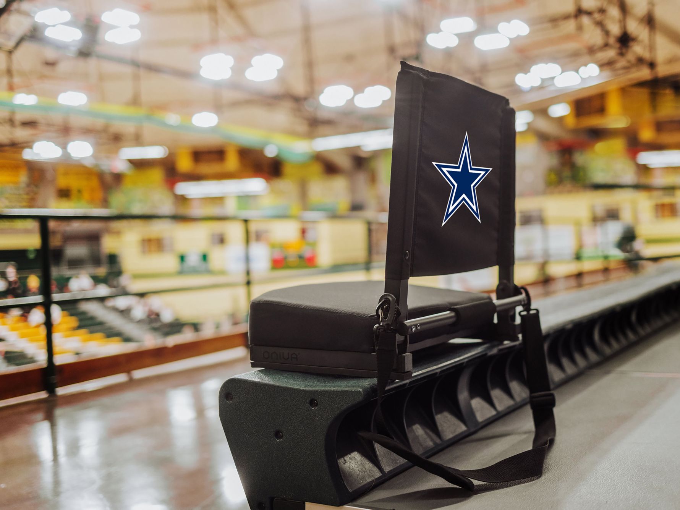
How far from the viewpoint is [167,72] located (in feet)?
37.8

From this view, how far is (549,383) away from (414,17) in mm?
10171

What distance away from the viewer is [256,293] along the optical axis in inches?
616

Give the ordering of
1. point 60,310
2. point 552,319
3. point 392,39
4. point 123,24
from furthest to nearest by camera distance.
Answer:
point 392,39 > point 60,310 > point 123,24 > point 552,319

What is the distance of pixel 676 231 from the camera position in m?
8.34

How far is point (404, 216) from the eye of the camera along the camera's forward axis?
3.56ft

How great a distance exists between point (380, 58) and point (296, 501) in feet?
42.7

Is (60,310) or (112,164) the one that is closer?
(60,310)

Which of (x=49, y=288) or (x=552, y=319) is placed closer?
(x=552, y=319)

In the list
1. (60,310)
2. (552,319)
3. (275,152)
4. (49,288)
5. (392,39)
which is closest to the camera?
(552,319)

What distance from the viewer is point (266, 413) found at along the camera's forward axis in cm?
116

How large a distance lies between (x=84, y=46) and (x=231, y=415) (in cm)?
867

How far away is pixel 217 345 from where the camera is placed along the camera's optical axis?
3535mm

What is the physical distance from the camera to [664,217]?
8663 millimetres

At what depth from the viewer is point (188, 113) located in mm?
13254

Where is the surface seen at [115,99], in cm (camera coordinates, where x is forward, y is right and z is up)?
(1439, -571, 398)

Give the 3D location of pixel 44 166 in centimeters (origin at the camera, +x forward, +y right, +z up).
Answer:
(1646, -862, 258)

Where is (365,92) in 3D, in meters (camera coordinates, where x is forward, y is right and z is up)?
(10.45, 0.47, 3.02)

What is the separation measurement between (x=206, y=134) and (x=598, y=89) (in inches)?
437

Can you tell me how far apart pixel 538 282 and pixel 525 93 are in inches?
248

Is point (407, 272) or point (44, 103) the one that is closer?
point (407, 272)

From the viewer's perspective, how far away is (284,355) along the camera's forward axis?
1.22 metres

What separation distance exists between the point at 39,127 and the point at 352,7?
26.7ft
